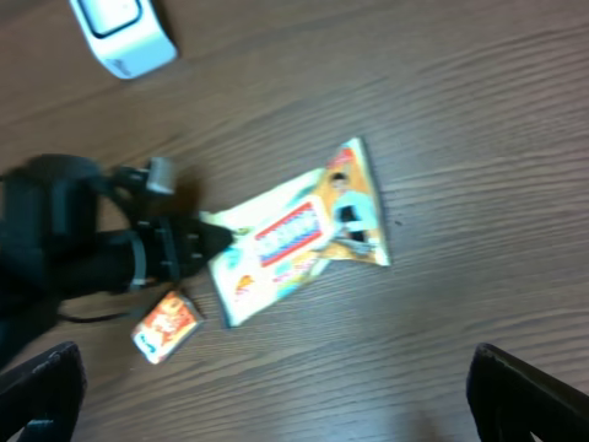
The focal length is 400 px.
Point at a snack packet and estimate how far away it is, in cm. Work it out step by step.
Pixel: (308, 225)
Edge pixels: (210, 267), (377, 198)
Size in the image = sqrt((377 - 210)^2 + (267 - 198)^2) = 181 px
Actual size: about 20.7 cm
Distance from the camera = focal length * actual size / size in the image = 400 * 20.7 / 181 = 45.7 cm
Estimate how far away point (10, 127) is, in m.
0.576
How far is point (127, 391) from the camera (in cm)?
49.7
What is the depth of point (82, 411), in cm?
51.0
